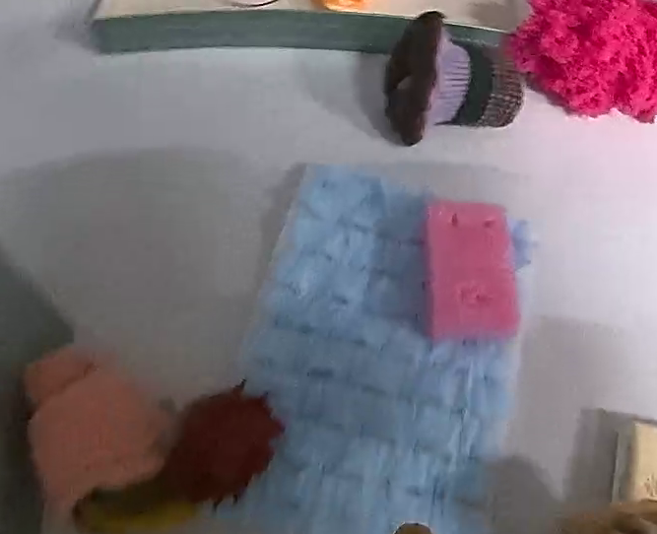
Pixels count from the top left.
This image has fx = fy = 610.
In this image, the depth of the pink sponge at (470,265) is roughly twenty-eight centimetres.
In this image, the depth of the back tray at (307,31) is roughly thirty-seven centimetres.
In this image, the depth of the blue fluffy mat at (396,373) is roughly twenty-eight centimetres.
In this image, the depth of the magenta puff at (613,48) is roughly thirty-two centimetres.
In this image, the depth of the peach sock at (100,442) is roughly twenty-two centimetres.
